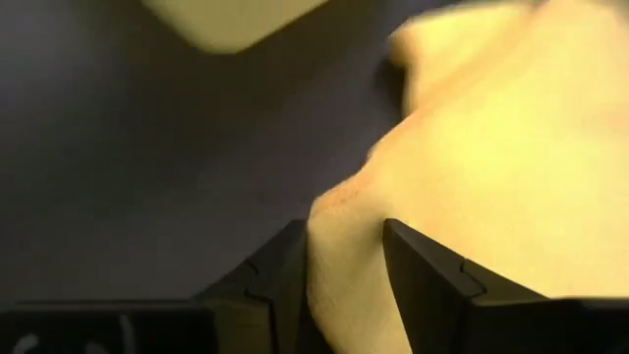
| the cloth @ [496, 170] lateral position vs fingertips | right by 8 centimeters |
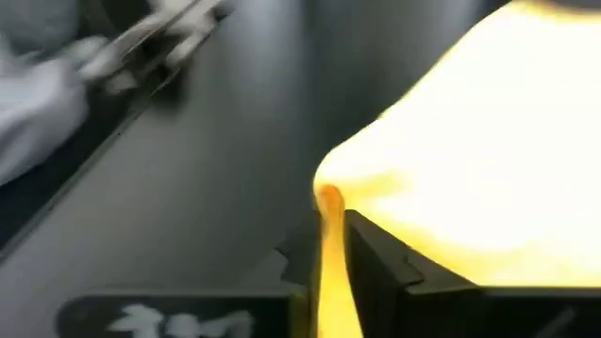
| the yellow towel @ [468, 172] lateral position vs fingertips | right by 9 centimeters |
